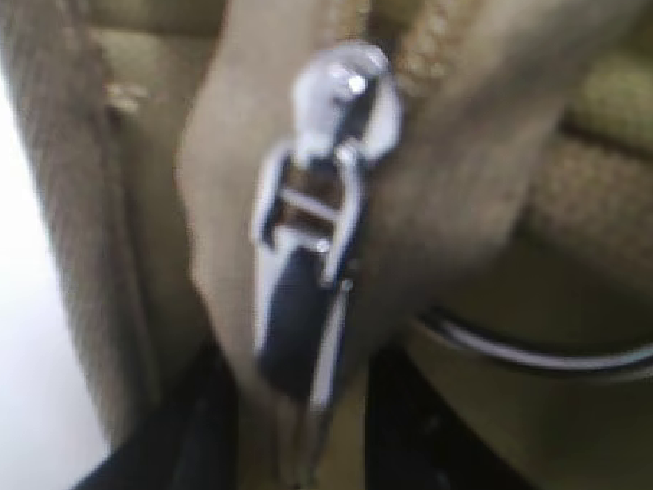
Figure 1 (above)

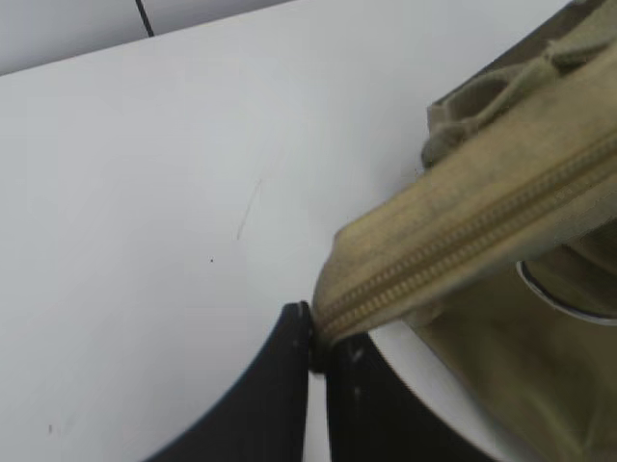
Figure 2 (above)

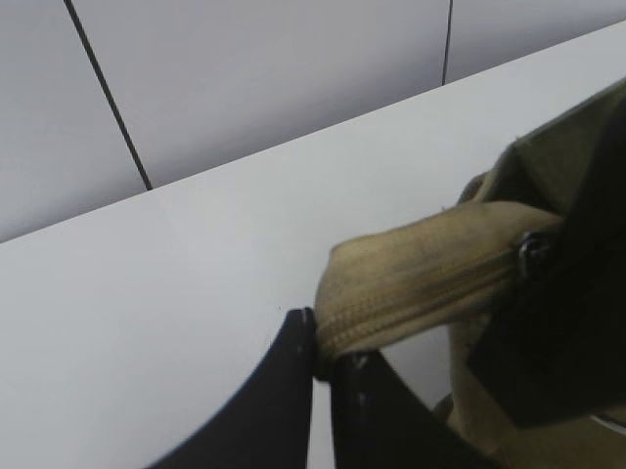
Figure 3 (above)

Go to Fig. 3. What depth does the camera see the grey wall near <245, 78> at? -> ~47.6 cm.
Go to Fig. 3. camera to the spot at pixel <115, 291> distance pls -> ~37.8 cm.
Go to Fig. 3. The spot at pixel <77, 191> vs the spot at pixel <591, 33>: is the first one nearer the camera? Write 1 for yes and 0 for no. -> 1
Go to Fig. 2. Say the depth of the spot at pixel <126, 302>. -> ~29.8 cm.
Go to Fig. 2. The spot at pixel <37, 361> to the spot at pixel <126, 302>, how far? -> ~5.8 cm.
